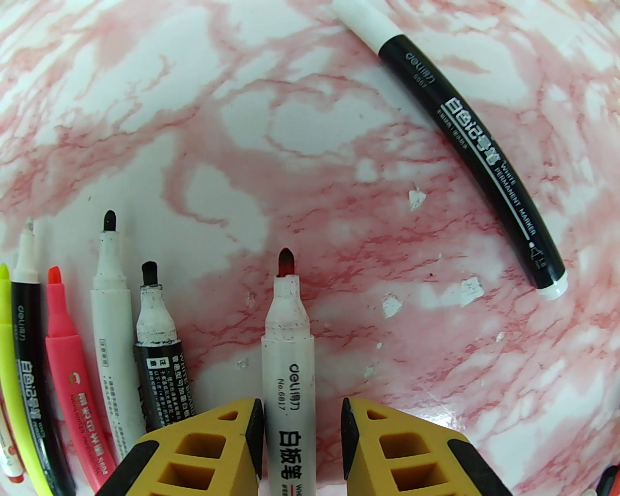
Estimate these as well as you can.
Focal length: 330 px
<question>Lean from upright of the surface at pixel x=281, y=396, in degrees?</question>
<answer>80</answer>
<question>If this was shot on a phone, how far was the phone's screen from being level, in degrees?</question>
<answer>5</answer>
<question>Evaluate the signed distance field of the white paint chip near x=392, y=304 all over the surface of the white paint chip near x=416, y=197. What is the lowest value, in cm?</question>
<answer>2.8</answer>
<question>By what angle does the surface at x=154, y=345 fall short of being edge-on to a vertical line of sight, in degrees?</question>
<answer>73</answer>
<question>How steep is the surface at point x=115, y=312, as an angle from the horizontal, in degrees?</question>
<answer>36</answer>
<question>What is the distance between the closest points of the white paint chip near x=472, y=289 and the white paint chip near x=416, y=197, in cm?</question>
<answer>3.0</answer>
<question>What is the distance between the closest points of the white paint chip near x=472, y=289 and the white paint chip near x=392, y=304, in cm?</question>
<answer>2.2</answer>
